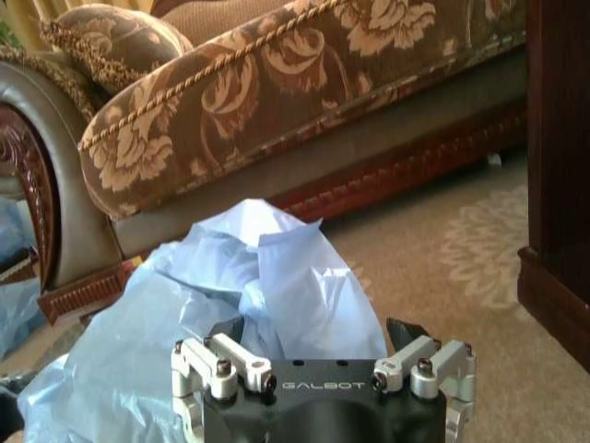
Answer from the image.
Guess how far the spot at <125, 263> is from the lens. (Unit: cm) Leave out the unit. 82.5
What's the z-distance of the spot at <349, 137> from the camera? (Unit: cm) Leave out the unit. 75.3
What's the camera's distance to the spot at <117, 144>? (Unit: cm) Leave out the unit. 67.2
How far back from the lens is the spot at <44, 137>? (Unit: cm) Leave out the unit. 72.6
